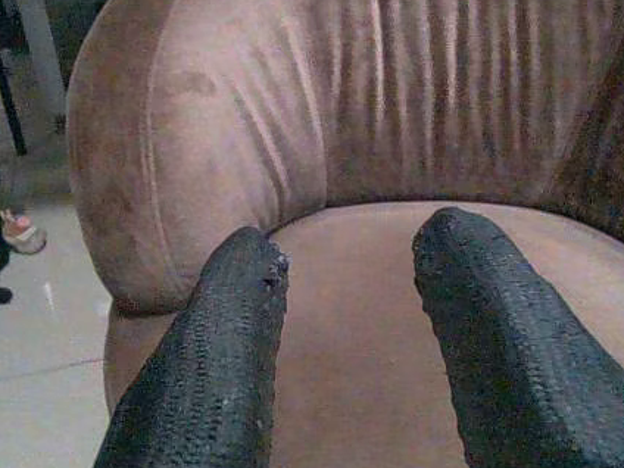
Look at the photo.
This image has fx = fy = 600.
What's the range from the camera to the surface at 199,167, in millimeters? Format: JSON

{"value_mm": 591}

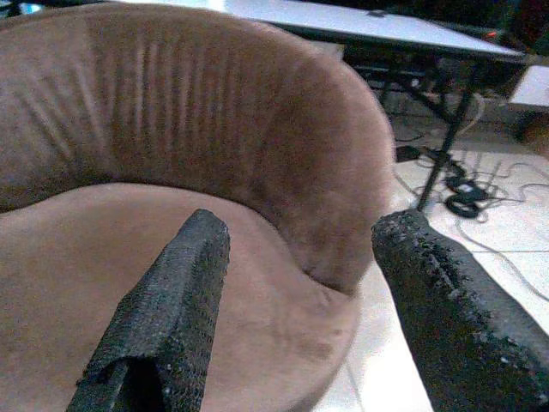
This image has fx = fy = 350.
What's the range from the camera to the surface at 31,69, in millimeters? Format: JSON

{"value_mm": 654}

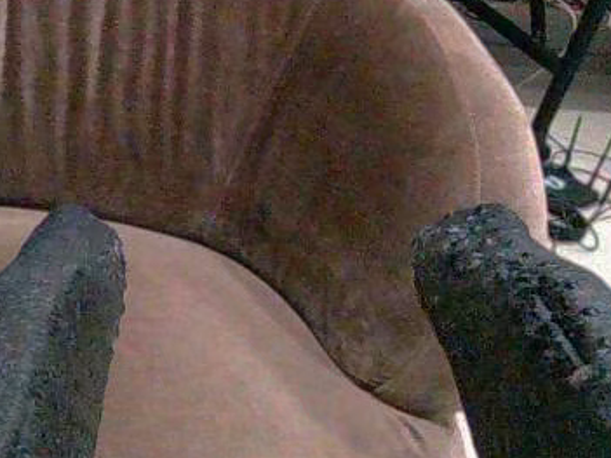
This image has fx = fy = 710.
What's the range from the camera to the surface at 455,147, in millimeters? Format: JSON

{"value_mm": 621}

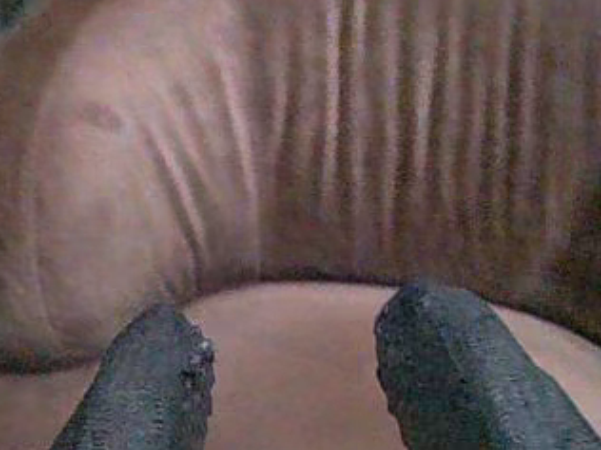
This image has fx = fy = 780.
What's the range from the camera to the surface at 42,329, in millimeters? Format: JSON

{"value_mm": 667}

